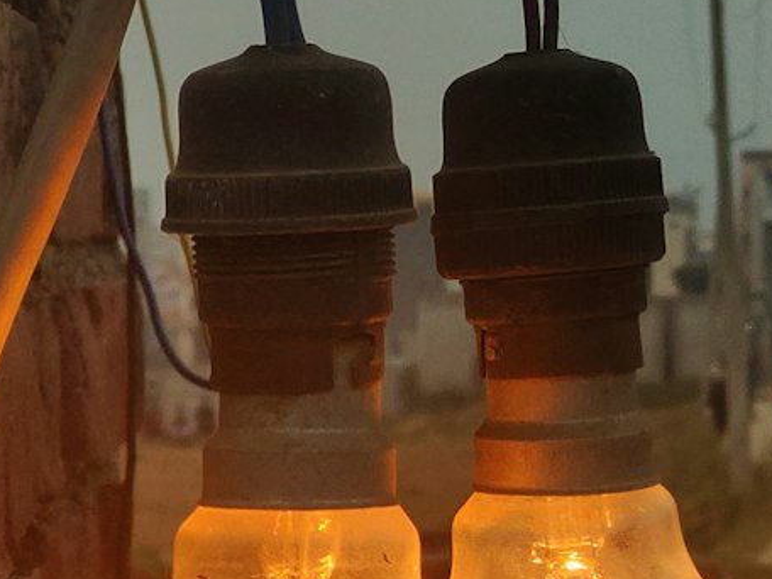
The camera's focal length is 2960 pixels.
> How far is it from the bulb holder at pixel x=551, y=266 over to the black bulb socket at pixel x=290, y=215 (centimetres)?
~5.0 cm
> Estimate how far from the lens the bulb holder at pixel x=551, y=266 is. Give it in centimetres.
~46.6 cm
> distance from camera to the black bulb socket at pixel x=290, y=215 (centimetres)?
~43.4 cm
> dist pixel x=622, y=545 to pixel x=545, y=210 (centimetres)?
~6.0 cm
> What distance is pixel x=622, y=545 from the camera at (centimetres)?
~49.3 cm
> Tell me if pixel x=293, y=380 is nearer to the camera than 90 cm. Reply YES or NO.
YES
